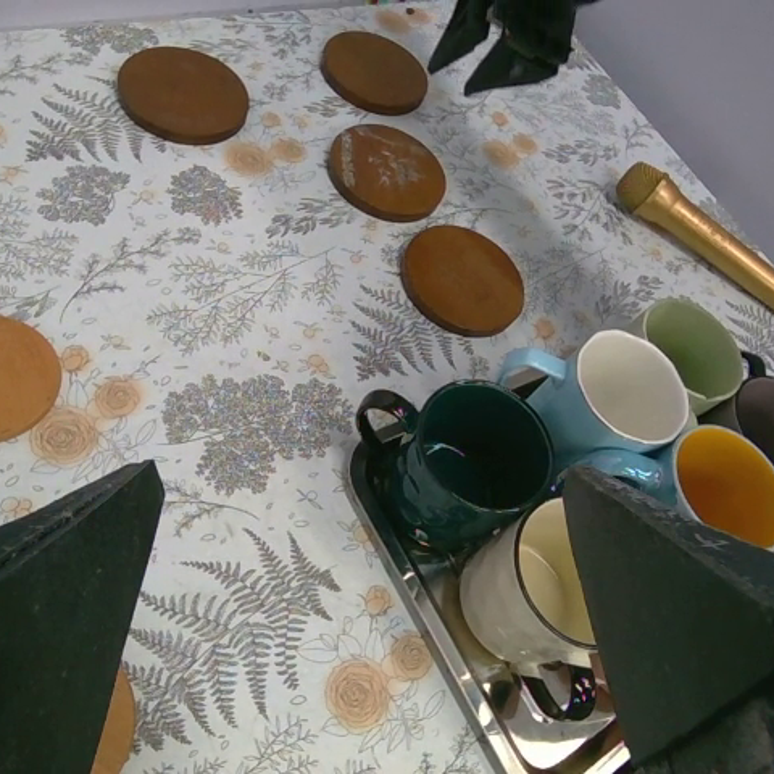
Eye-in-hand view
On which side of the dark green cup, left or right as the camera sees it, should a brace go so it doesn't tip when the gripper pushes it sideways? right
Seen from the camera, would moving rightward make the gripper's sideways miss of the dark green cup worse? no
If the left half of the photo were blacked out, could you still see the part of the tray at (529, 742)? yes
